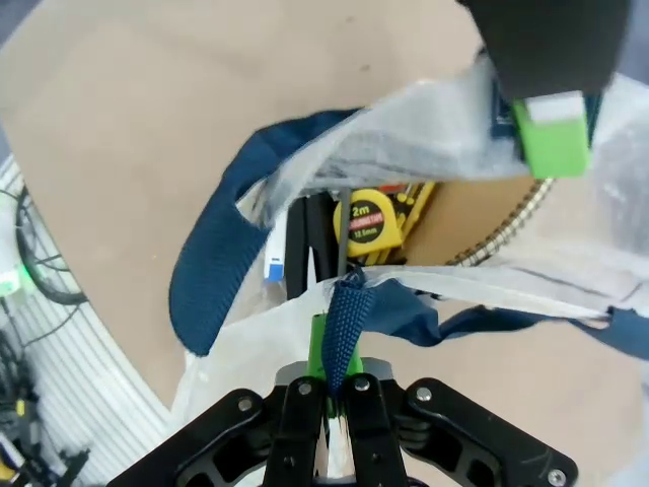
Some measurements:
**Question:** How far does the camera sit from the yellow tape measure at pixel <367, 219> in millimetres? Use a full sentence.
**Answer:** In camera coordinates, the yellow tape measure at pixel <367, 219> has a depth of 298 mm.

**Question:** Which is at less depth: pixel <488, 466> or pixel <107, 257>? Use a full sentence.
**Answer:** Of pixel <488, 466> and pixel <107, 257>, the camera is closer to pixel <488, 466>.

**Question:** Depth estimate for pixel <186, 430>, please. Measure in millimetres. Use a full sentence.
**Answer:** The camera's distance to pixel <186, 430> comes out to 83 mm.

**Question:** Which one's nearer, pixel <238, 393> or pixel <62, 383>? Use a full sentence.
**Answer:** Between pixel <238, 393> and pixel <62, 383>, the one that comes first in depth is pixel <238, 393>.

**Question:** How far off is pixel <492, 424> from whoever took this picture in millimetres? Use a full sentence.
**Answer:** In this image, the depth of pixel <492, 424> is roughly 80 mm.

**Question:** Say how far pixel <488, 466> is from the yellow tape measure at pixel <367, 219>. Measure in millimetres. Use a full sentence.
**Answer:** The vector from pixel <488, 466> to the yellow tape measure at pixel <367, 219> has a length of 238 mm.

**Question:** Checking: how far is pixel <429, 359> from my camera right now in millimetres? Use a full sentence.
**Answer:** From the lens, pixel <429, 359> is about 405 mm away.

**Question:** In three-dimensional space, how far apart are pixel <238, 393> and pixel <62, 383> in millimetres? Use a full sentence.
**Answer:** The 3D distance between pixel <238, 393> and pixel <62, 383> comes to 706 mm.

